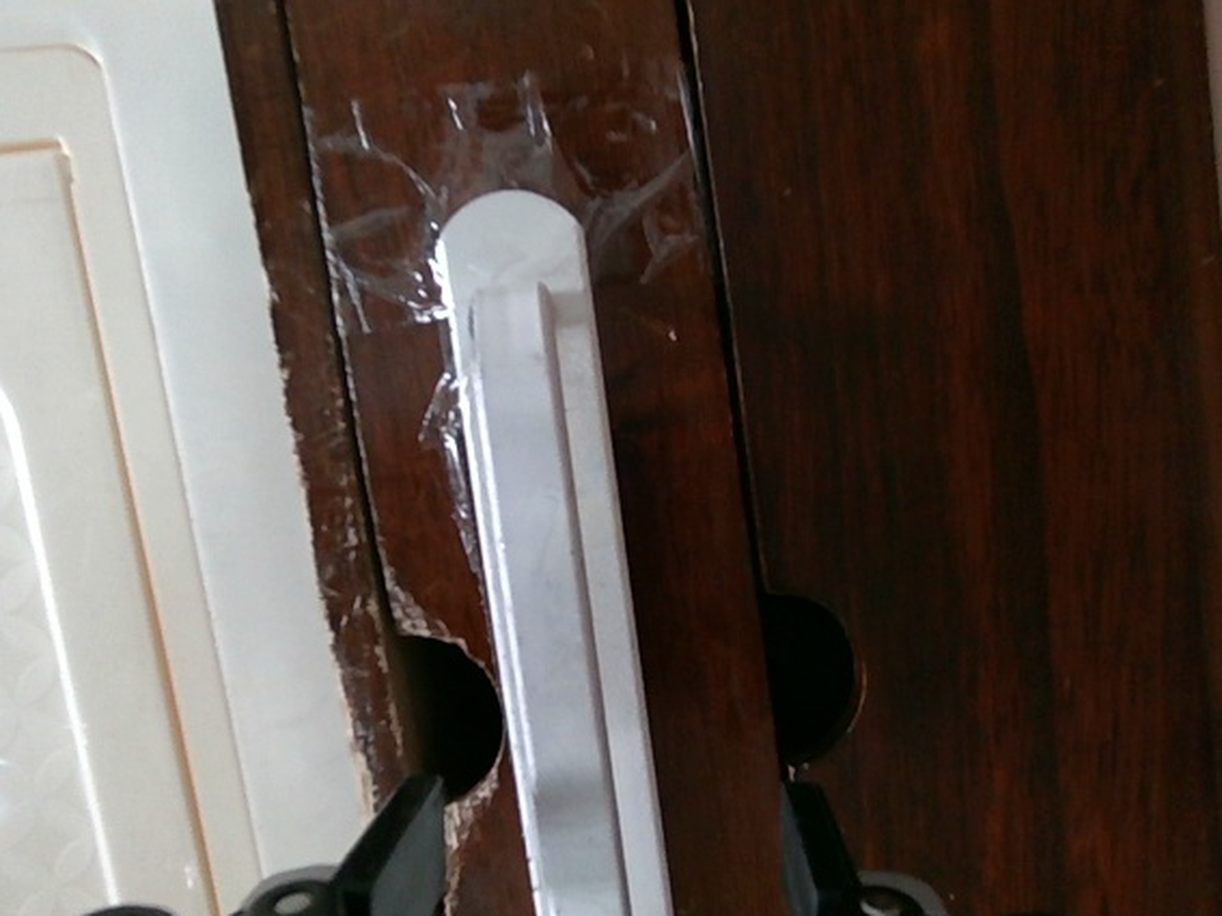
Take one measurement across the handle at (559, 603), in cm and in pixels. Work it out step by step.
True span ≈ 2.8 cm
Edge pixels: (489, 613), (630, 594)
Apparent span = √((630 − 489)² + (613 − 594)²) = 142 px
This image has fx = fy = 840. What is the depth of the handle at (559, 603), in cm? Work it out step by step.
Distance = focal length × true span / apparent span = 840 × 2.8 / 142 = 16.6 cm
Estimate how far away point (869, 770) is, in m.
0.20
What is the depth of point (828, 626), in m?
0.19
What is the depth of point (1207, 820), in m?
0.20
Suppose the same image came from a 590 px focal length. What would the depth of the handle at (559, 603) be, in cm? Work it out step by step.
Distance = focal length × true span / apparent span = 590 × 2.8 / 142 = 11.6 cm
